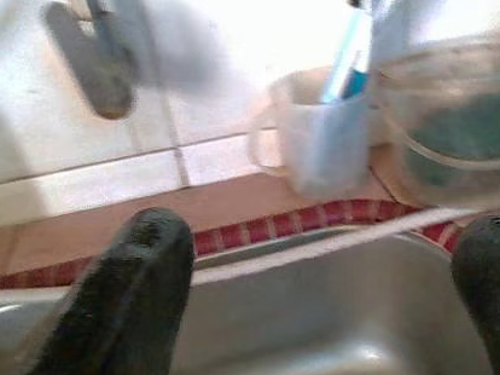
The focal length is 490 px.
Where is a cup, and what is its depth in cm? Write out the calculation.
Location: (321, 137)
Edges: (307, 70), (307, 196)
Span in the image = 196 − 70 = 126 px
Real span ≈ 9.1 cm
Distance = focal length × real span ÷ span in the image = 490 × 9.1 ÷ 126 = 35.4 cm
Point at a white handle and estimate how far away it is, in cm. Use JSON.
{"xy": [254, 134], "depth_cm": 37.2}
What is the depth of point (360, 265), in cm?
33.8
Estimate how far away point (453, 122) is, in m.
0.287
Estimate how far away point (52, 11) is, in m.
0.244
